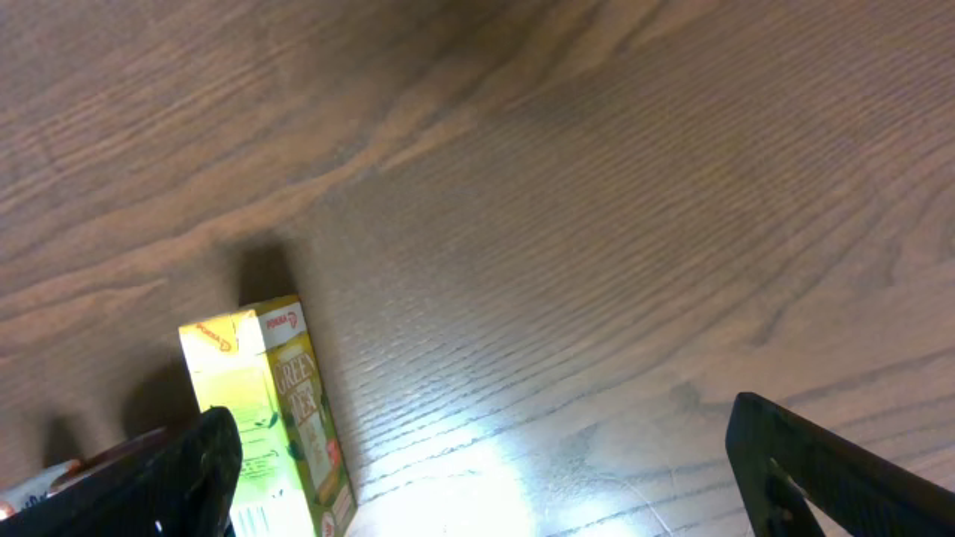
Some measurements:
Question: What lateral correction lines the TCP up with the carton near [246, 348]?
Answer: Left by 10.4 cm.

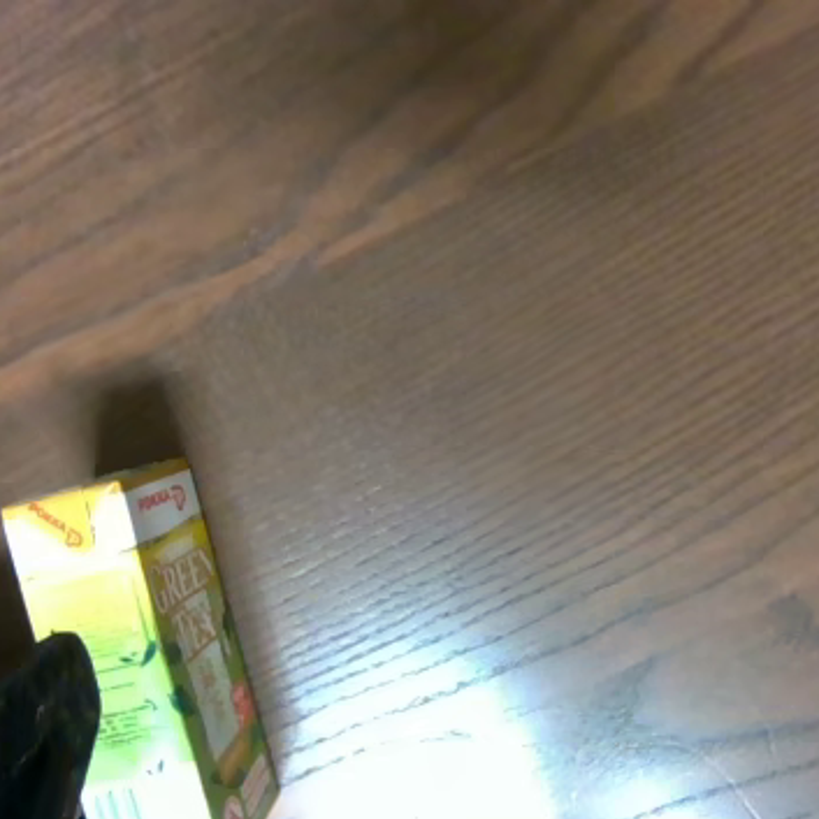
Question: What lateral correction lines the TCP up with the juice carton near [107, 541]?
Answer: Left by 10.5 cm.

